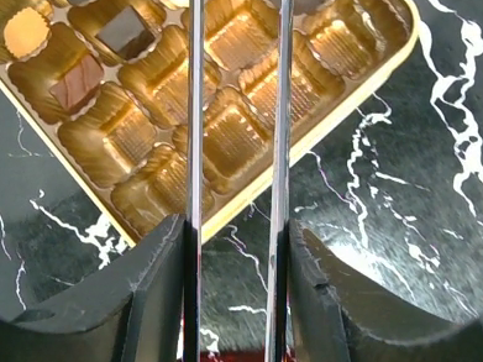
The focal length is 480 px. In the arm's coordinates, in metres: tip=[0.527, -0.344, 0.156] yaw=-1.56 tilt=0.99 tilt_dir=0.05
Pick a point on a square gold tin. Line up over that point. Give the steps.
Square gold tin: pixel (390, 54)
Going straight down, the gripper lands at: (253, 231)
Offset right in the image ≈ 0.073 m
Offset up in the image ≈ 0.093 m
Image right, in the arm's axes = (cos(yaw), sin(yaw)) = (cos(-1.56), sin(-1.56)) = (0.011, -1.000)
Image up, in the arm's axes = (-sin(yaw), cos(yaw)) = (1.000, 0.011)
Move = offset right · image right + offset up · image up = 0.073 · (0.011, -1.000) + 0.093 · (1.000, 0.011) = (0.094, -0.072) m
Goal = tip + move = (0.527, -0.344) + (0.094, -0.072) = (0.621, -0.416) m
Distance to move = √(0.094² + (-0.072)²) = 0.118 m
Lined up to begin with (within 0.02 m)? 0.118 ≥ 0.02, so no
